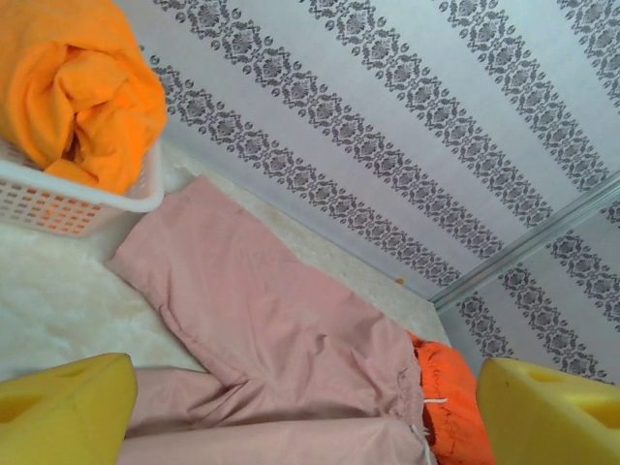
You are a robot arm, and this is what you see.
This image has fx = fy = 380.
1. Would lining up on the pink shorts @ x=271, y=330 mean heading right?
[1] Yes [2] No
[2]
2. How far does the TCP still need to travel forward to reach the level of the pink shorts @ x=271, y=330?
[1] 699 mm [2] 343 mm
[2]
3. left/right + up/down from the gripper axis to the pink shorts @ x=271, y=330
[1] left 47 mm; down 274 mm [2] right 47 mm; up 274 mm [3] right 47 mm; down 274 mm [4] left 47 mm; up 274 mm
[1]
